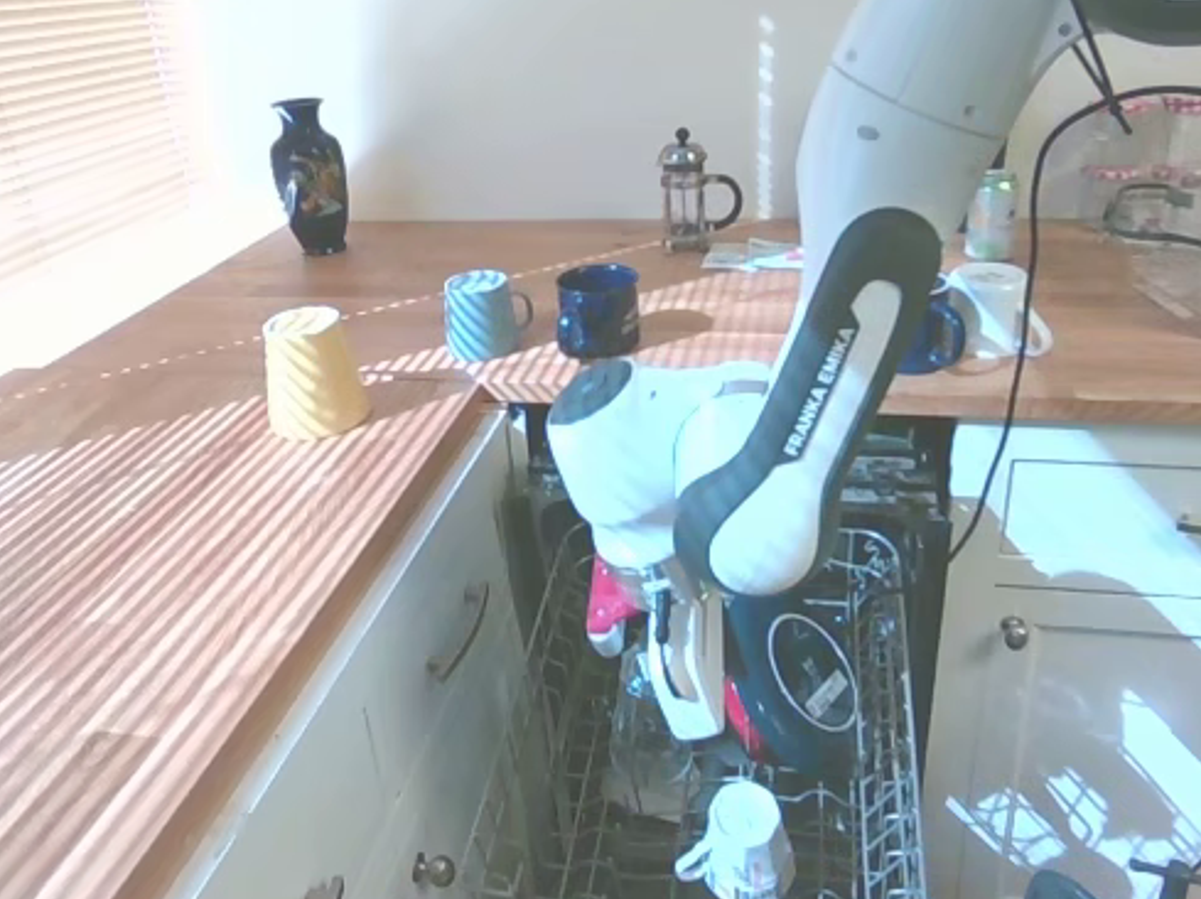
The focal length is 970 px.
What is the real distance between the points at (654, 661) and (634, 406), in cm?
18.3
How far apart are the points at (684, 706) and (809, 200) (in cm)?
36.2
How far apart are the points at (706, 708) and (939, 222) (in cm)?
37.0
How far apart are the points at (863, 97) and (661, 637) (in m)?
0.377
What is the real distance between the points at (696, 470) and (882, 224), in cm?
19.0
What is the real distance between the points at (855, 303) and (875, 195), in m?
0.059
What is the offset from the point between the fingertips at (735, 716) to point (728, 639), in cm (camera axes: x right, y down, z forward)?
-0.4, -6.0, 1.3
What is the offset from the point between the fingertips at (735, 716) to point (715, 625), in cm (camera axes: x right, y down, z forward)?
-2.5, -9.4, -6.0
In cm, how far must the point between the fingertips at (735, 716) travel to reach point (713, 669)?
13.4
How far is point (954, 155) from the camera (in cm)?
52.5
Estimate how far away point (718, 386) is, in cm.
66.1
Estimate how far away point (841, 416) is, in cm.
54.9
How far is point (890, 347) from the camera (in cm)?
53.5
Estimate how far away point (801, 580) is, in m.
0.586
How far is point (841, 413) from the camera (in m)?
0.548
